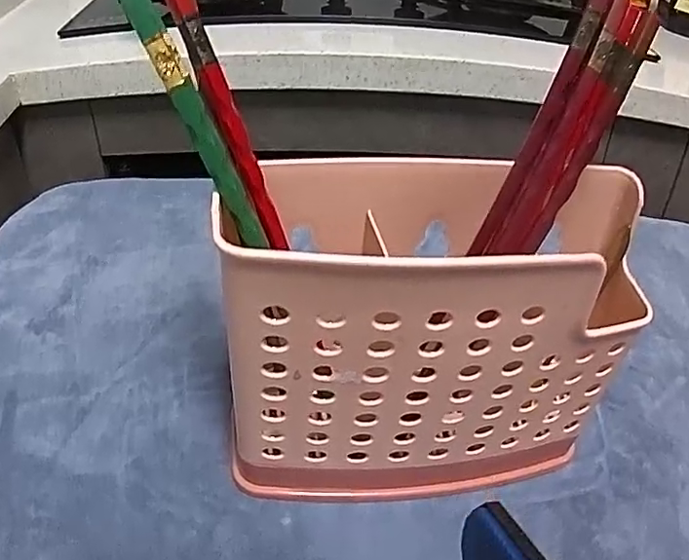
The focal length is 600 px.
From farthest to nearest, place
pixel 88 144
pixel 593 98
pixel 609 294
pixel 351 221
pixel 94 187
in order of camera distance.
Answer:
pixel 88 144 → pixel 94 187 → pixel 609 294 → pixel 351 221 → pixel 593 98

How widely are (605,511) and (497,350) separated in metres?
0.138

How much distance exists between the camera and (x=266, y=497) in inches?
10.71

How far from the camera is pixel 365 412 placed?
23.8 centimetres

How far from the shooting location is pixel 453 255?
0.269 meters

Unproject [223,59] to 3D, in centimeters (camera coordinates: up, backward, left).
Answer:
(22.1, -56.2, 11.2)

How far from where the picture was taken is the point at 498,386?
0.777ft

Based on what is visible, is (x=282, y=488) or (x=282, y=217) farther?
(x=282, y=488)

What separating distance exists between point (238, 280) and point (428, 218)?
0.099 m

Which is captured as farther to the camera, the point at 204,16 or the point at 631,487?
the point at 204,16

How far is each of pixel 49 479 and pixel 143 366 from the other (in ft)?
0.287

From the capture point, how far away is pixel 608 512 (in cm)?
28.1

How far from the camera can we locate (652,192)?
70.5cm

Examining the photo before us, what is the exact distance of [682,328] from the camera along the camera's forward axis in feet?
1.296

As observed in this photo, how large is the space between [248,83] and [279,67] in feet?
0.115

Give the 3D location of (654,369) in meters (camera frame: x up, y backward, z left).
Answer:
(-0.053, -0.362, -0.211)

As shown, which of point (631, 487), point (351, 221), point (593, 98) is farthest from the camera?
point (631, 487)

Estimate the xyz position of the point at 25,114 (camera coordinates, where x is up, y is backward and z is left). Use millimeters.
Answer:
(193, -579, 342)

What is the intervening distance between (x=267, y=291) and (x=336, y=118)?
18.30 inches

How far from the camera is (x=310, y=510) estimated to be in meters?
0.270

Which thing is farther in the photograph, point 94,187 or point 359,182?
point 94,187

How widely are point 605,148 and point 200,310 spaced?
54.0cm

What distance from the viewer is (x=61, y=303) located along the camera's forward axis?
14.12 inches
